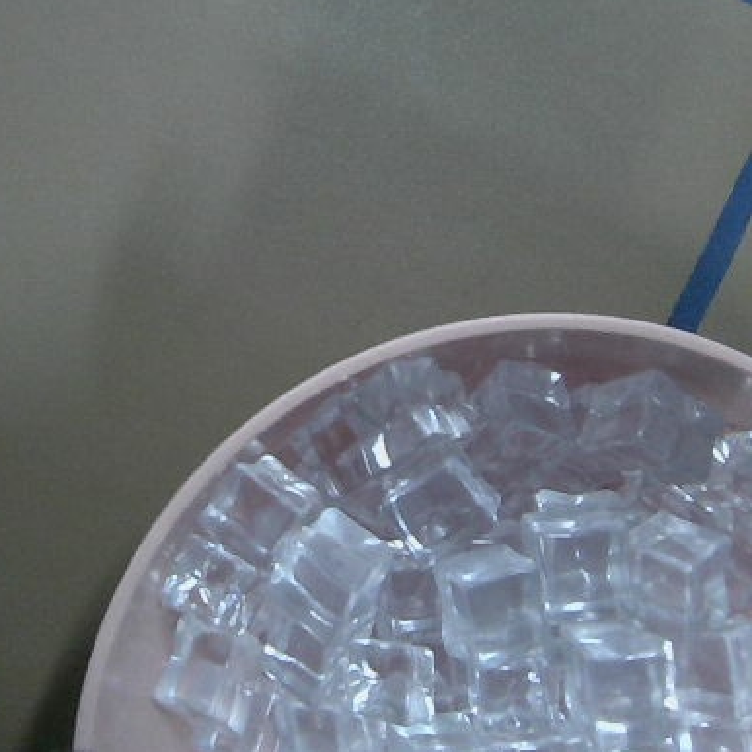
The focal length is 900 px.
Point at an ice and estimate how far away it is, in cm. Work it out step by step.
Location: (676, 556)
Endpoints: (678, 519), (678, 626)
Apparent span = 626 − 519 = 107 px
Actual span ≈ 2.6 cm
Depth = focal length × actual span / apparent span = 900 × 2.6 / 107 = 21.9 cm
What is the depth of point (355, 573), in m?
0.230
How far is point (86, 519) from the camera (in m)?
0.286
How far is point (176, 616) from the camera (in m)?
0.233
